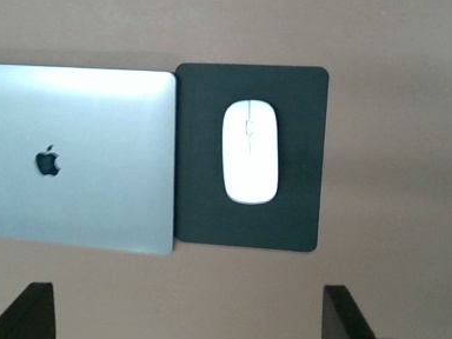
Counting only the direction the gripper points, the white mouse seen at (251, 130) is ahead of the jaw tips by 32.1 cm.
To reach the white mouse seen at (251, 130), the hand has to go right.
